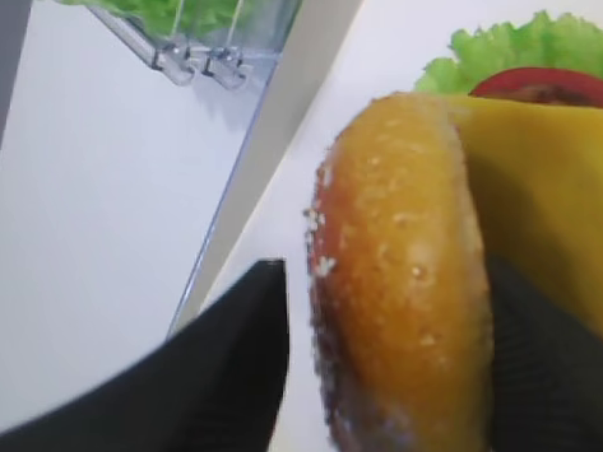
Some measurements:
the yellow cheese offset from the jaw tips along pointing direction (cm): 3
the red tomato slice left or right of hand: right
sideways and up-down end effector shift to the bun at [399, 290] (cm): 0 to the right, 2 up
wrist-cam end effector alignment to the yellow cheese (cm): 4 to the right, 2 up
jaw tips to the red tomato slice forward along the gripper's pointing direction (cm): 6
